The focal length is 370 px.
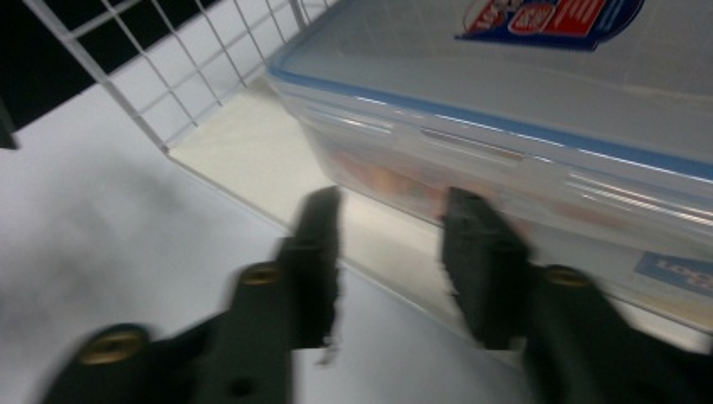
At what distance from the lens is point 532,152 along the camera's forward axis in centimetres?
9.4

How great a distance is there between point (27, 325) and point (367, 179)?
20.2cm

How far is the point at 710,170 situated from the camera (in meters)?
0.074

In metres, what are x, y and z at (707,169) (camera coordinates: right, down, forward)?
(0.072, -0.007, 0.074)

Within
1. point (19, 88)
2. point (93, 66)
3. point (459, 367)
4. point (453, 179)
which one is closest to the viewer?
point (453, 179)

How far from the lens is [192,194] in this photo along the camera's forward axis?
23.8 centimetres

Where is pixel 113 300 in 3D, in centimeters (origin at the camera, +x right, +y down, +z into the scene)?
(-13.1, 5.3, 19.6)

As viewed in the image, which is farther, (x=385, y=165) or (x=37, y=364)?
(x=37, y=364)

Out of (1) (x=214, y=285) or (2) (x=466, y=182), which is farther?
(1) (x=214, y=285)

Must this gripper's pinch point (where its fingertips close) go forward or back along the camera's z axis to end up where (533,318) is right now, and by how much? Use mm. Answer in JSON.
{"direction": "back", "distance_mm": 44}

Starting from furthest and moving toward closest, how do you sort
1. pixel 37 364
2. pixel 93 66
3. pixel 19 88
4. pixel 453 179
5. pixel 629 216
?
1. pixel 19 88
2. pixel 93 66
3. pixel 37 364
4. pixel 453 179
5. pixel 629 216

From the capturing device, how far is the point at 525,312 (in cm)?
7.3

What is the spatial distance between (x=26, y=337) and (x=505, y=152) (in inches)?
9.85

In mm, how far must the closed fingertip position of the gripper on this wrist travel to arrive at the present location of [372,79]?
51

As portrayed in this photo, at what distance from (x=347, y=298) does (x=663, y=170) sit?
0.407ft

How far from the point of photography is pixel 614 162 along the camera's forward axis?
82 mm

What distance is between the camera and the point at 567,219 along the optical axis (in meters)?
0.106

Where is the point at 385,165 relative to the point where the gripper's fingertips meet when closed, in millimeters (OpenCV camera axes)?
(3, -21, 33)

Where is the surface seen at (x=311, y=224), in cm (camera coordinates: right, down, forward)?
(-1.0, 0.5, 8.6)

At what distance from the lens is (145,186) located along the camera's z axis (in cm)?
25.6

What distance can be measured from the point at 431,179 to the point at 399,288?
1.98 inches

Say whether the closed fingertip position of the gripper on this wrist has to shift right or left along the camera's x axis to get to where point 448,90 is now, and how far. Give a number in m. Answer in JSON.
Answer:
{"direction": "right", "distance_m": 0.020}

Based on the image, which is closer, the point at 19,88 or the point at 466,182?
the point at 466,182

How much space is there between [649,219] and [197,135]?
25.7cm

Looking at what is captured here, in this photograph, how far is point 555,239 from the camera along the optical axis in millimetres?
116

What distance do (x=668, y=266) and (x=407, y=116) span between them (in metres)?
0.083

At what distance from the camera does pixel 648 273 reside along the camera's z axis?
106 mm
